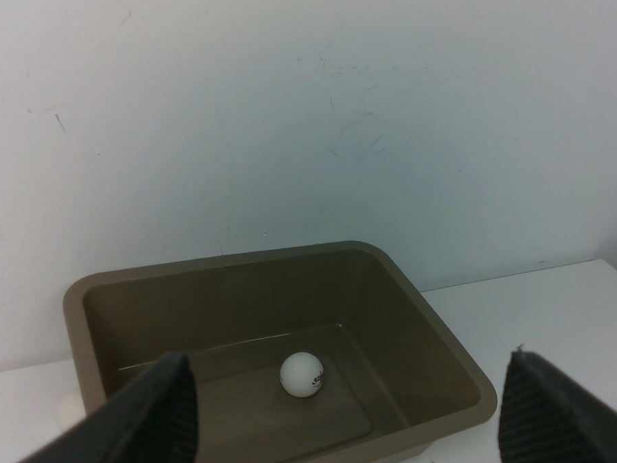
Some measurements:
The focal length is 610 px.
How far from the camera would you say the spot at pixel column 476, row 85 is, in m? 0.574
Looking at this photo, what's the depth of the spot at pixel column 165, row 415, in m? 0.098
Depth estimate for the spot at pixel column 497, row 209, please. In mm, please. 713
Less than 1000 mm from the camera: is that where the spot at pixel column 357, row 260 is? yes
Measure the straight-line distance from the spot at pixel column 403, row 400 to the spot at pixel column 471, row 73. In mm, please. 313
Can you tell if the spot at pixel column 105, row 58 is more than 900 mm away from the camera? no
